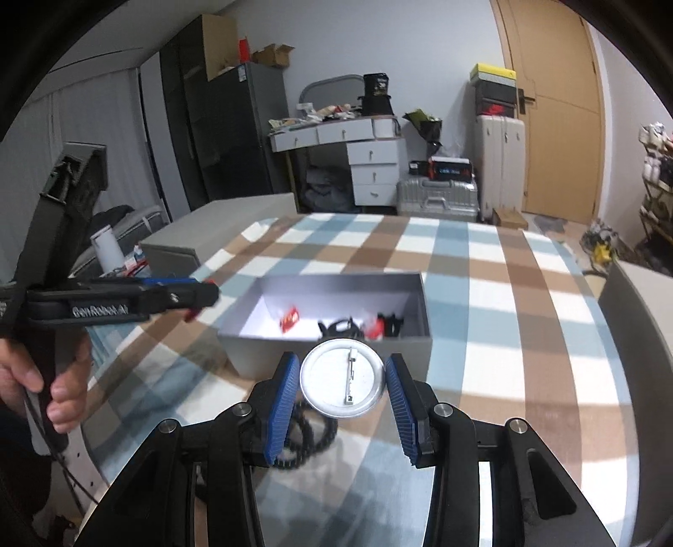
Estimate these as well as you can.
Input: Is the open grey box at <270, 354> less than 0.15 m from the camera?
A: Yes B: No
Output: B
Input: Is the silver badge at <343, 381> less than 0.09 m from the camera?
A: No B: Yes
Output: A
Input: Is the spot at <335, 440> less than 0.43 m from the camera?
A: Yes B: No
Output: A
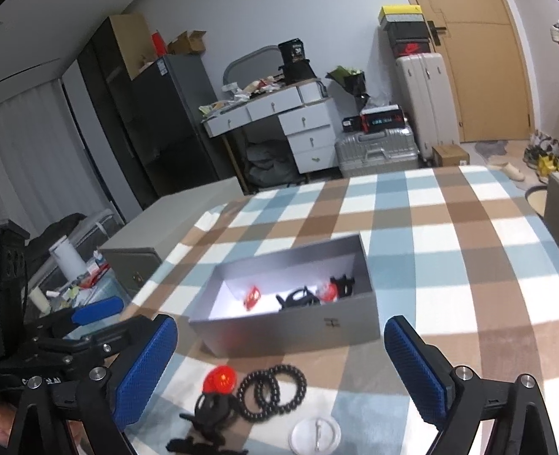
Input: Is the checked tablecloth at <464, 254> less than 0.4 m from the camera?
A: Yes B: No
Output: A
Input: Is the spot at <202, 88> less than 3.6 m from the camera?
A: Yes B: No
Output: A
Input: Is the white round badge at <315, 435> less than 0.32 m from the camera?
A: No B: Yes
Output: B
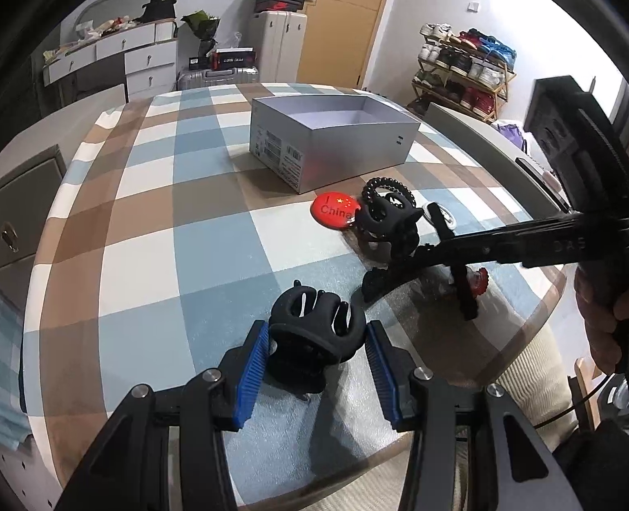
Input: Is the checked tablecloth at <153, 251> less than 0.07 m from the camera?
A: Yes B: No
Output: B
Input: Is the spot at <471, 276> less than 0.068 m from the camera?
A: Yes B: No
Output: B
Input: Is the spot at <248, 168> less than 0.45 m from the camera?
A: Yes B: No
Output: A
